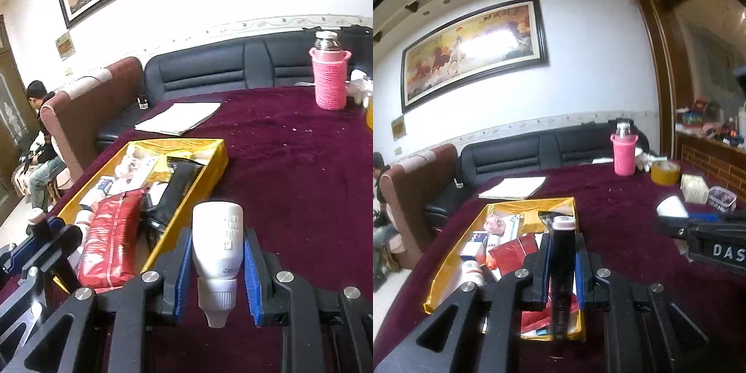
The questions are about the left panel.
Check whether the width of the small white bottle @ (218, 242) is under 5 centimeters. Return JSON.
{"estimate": true}

